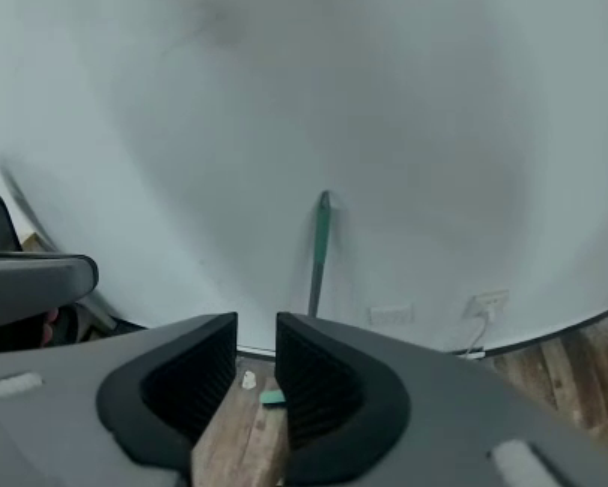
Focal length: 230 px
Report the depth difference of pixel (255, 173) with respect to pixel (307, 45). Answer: 121 mm.
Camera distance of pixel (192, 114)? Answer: 250 mm.
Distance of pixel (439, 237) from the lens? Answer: 343 mm.
